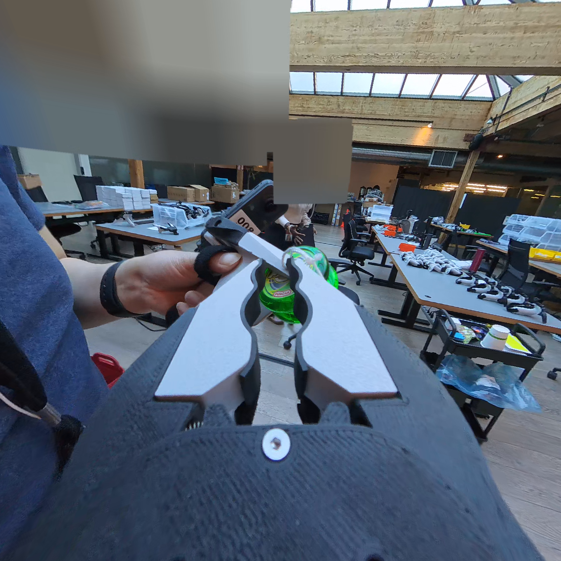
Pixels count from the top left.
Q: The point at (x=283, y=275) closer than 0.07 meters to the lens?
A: No.
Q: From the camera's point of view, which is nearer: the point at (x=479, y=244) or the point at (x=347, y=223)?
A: The point at (x=347, y=223).
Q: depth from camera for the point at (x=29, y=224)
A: About 0.2 meters.
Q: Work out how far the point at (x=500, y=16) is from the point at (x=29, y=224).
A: About 4.7 meters.
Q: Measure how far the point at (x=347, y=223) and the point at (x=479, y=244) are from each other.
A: About 2.7 meters.
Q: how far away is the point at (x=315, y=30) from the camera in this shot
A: About 3.2 meters.
